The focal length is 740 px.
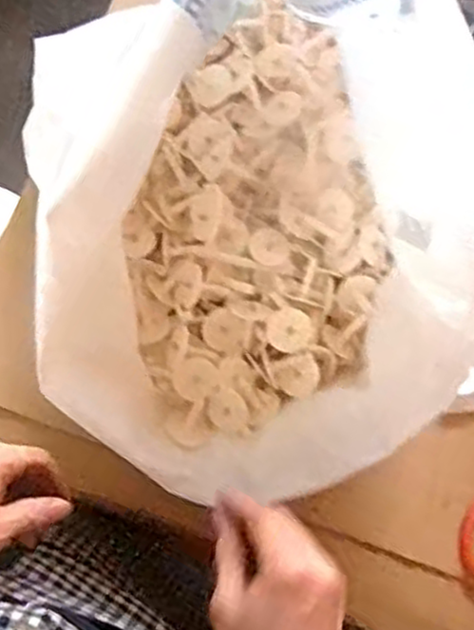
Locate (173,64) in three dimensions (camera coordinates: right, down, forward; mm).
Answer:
(-42, -161, 469)

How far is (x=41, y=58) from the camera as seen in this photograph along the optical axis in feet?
2.277

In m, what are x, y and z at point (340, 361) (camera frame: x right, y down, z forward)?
(0.086, 0.041, 0.660)

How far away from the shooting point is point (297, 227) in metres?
0.663

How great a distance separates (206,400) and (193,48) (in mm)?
287

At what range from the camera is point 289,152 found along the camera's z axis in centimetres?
66.8

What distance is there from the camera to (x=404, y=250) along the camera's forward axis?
562mm

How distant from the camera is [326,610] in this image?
412mm

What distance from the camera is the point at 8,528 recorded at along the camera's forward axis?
430mm

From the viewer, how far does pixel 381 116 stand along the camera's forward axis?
1.909 ft

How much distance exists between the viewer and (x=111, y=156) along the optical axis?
48.3 cm

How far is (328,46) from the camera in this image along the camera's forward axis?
647 mm

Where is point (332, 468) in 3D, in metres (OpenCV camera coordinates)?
(0.067, 0.112, 0.556)
